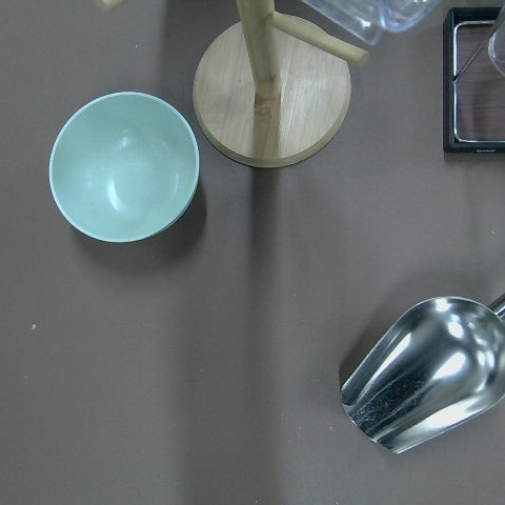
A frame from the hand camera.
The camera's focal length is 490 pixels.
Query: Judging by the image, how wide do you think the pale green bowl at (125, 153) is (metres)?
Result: The pale green bowl at (125, 153) is roughly 0.132 metres across.
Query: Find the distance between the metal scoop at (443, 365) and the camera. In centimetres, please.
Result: In camera coordinates, the metal scoop at (443, 365) has a depth of 40.5 centimetres.
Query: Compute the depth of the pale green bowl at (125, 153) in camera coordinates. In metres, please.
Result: The camera is separated from the pale green bowl at (125, 153) by 0.471 metres.
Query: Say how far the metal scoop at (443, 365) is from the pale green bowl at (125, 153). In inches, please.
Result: The real-world distance between the metal scoop at (443, 365) and the pale green bowl at (125, 153) is approximately 13.6 inches.
